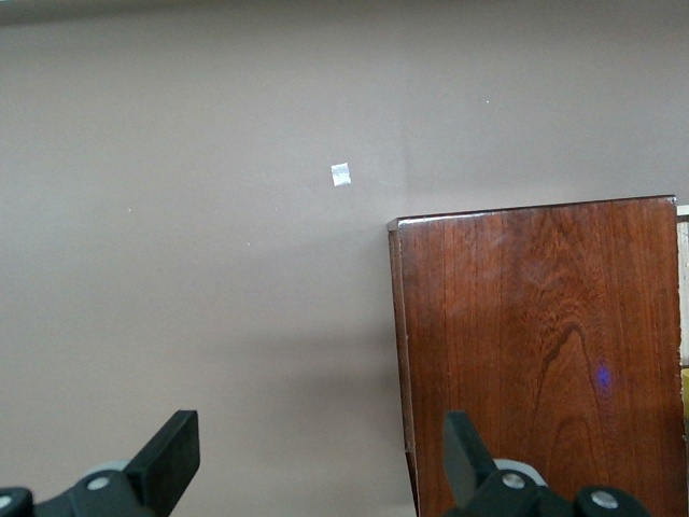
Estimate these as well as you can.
> What is the distance between the camera and the surface at column 365, row 250? Round it.
24 inches.
> When you look at this photo, can you tell me which of the two, the surface at column 578, row 221 or the surface at column 377, row 233, is positioned farther away from the camera that took it?
The surface at column 377, row 233.
> What depth would a depth sensor at the camera report for the surface at column 23, row 335? Round it.
25 inches.
> does the camera sit more than 10 inches from the surface at column 326, row 301
True or false?
True.
